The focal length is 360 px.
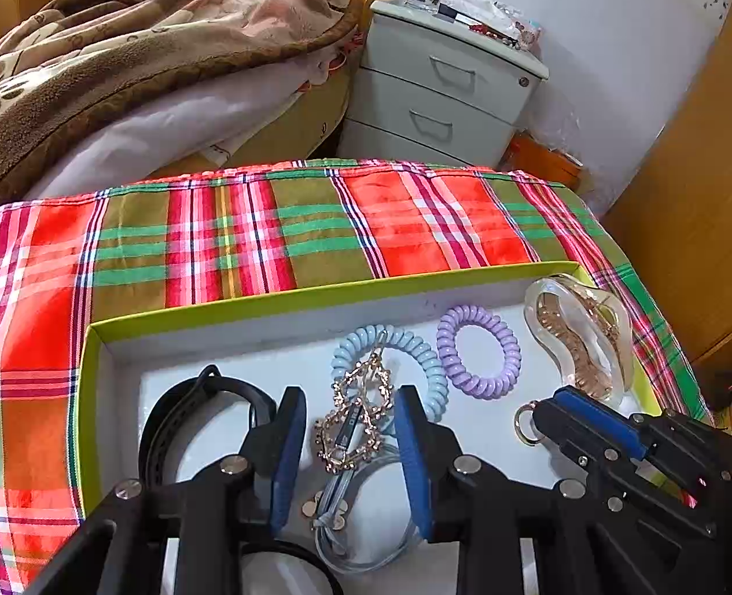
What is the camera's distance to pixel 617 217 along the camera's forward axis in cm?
109.6

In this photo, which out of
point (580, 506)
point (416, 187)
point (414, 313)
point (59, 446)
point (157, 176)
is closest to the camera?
point (580, 506)

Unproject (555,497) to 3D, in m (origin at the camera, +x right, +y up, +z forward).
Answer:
(0.046, -0.047, 0.067)

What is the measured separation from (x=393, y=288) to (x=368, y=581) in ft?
0.413

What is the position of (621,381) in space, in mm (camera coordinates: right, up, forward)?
(142, -45, 155)

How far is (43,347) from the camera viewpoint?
11.5cm

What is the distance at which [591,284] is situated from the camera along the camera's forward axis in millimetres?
202

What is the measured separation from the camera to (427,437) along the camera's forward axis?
94mm

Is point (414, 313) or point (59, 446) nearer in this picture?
point (59, 446)

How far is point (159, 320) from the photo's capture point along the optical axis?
120 mm

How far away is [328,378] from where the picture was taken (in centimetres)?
15.2

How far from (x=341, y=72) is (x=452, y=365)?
0.748m

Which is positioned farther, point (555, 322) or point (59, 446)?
point (555, 322)

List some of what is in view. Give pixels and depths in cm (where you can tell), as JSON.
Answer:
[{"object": "small gold ring", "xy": [525, 422]}, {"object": "black headband", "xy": [192, 411], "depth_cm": 12.0}, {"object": "gold rhinestone hair ornament", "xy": [354, 417], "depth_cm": 13.1}]

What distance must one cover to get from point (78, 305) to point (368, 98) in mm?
772

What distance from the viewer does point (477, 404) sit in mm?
164

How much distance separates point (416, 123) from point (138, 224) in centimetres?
72.7

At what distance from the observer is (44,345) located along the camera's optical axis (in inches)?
4.57
